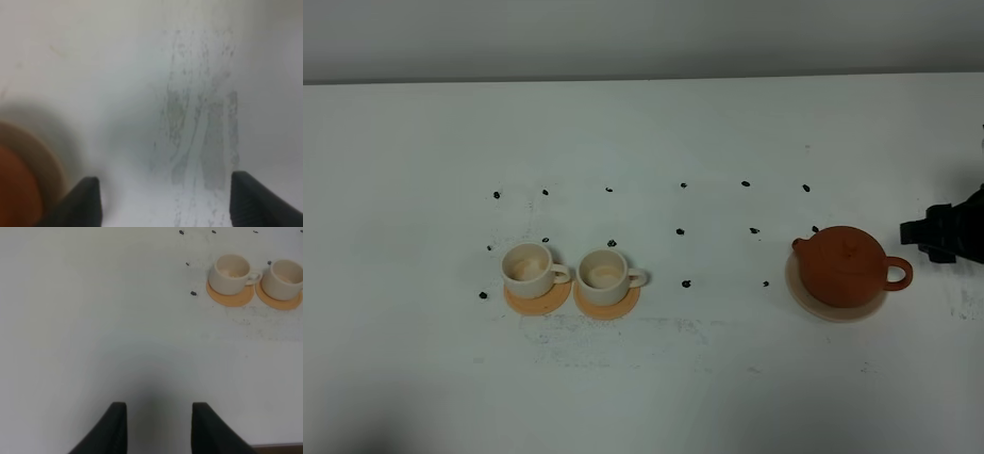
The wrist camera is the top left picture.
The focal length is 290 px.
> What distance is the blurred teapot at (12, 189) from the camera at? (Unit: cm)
16.0 centimeters
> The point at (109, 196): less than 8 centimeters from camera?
no
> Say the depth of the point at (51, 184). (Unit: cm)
18.0 centimeters
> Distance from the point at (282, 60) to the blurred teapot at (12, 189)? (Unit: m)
0.182 meters
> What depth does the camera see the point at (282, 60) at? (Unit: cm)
19.1 centimeters
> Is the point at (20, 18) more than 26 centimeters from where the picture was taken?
no
